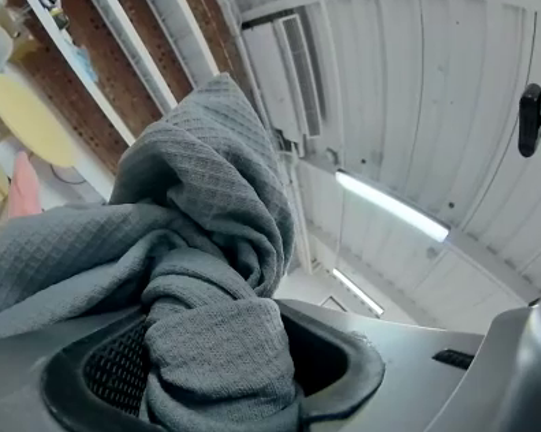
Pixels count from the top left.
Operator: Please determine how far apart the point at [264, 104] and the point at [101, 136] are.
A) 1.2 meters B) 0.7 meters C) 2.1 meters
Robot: C
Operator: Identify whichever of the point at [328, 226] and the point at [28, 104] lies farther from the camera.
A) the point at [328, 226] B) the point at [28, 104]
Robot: A
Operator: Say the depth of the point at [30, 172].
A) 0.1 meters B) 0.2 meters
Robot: B
